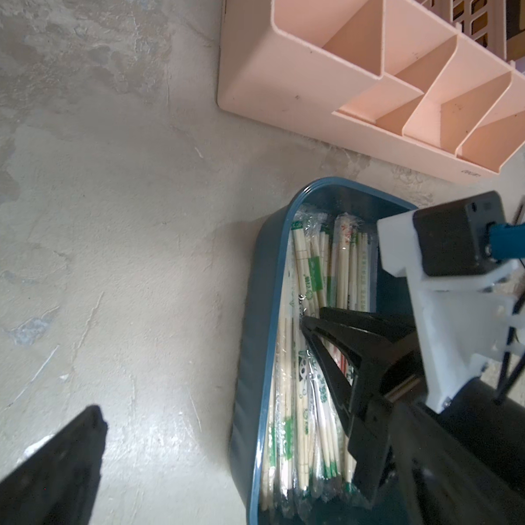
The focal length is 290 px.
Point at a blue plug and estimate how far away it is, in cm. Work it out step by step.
Location: (516, 241)
Edges: (517, 225), (520, 258)
Apparent size = √((520 - 517)² + (258 - 225)²) = 33 px
Actual size ≈ 1.3 cm
Depth = focal length · actual size / apparent size = 290 · 1.3 / 33 = 11.4 cm
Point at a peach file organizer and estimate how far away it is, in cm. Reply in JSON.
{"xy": [364, 75], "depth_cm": 17.9}
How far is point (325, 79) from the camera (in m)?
0.186
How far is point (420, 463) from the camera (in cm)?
8.2
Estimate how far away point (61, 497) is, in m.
0.075
